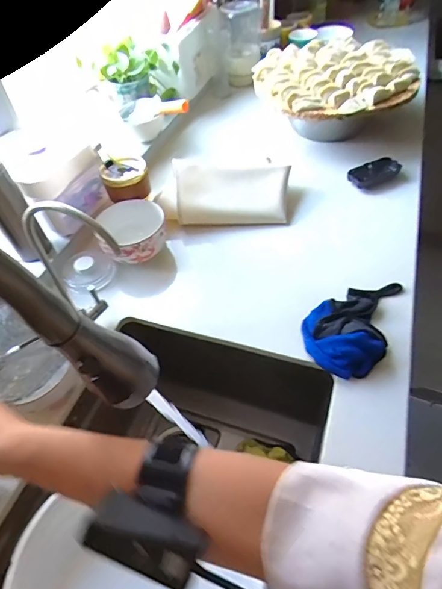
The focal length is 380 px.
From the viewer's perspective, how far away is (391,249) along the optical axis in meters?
0.919

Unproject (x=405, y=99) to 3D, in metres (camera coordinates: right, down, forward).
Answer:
(0.369, -0.390, 0.760)

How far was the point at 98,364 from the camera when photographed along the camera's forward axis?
0.899ft

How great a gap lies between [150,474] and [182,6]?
118.7cm

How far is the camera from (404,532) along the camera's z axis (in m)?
0.189

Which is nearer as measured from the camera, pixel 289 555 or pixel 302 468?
pixel 289 555

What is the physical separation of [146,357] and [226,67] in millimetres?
1003

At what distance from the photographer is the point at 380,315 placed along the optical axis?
0.580m

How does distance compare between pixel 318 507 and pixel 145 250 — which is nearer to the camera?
pixel 318 507

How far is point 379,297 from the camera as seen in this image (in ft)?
1.956

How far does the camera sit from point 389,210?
2.756 ft

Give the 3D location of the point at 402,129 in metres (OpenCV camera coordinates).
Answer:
(0.400, -0.363, 0.839)

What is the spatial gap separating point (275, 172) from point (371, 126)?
0.279 meters

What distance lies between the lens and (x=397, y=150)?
33.93 inches

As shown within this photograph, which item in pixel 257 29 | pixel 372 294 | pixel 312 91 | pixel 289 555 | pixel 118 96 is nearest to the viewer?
pixel 289 555

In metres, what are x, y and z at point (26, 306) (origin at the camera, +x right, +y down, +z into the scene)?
(-0.115, 0.007, 0.224)

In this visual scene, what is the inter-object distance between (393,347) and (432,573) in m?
0.396

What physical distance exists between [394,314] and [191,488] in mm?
439

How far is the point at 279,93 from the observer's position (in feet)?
2.657

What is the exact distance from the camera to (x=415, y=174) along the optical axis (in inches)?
31.83

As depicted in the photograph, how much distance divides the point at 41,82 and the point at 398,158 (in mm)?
809

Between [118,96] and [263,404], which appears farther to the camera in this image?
[118,96]

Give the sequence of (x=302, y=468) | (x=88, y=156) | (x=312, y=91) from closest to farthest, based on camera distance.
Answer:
(x=302, y=468), (x=88, y=156), (x=312, y=91)
